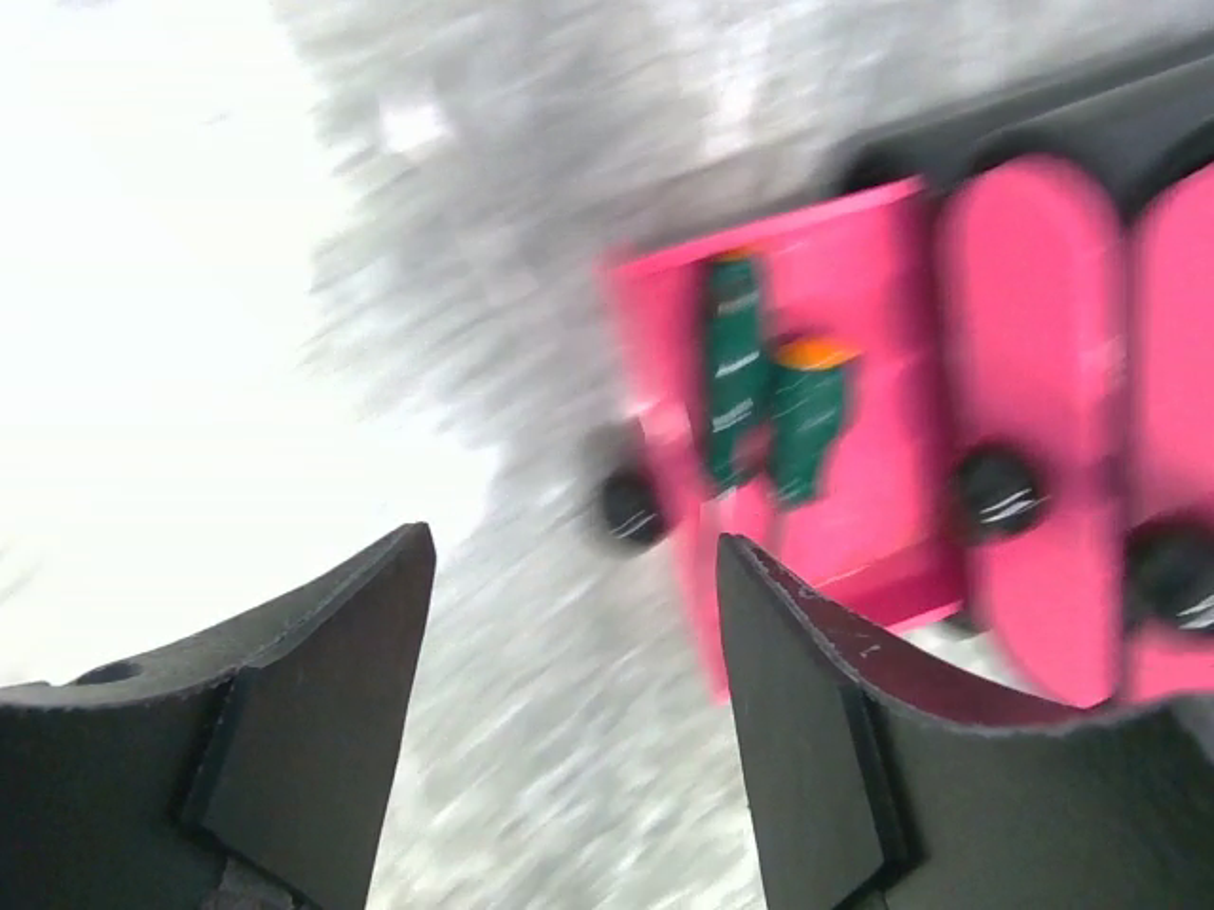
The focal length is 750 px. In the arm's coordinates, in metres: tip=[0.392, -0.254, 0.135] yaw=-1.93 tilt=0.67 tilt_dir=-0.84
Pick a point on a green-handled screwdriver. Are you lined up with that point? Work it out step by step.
Green-handled screwdriver: at (810, 368)
Going straight down, the gripper lands at: (469, 412)
Error right in the picture ~ 0.107 m
Error up in the picture ~ 0.017 m
Picture right, in the arm's axes = (cos(yaw), sin(yaw)) = (cos(-1.93), sin(-1.93)) = (-0.352, -0.936)
Picture up, in the arm's axes = (-sin(yaw), cos(yaw)) = (0.936, -0.352)
Move = error right * picture right + error up * picture up = 0.107 * (-0.352, -0.936) + 0.017 * (0.936, -0.352) = (-0.022, -0.106) m
Target = tip + move = (0.392, -0.254) + (-0.022, -0.106) = (0.370, -0.360) m
Length of the move = sqrt((-0.022)**2 + (-0.106)**2) = 0.108 m
Lined up (within 0.02 m)? 0.108 >= 0.02, so no
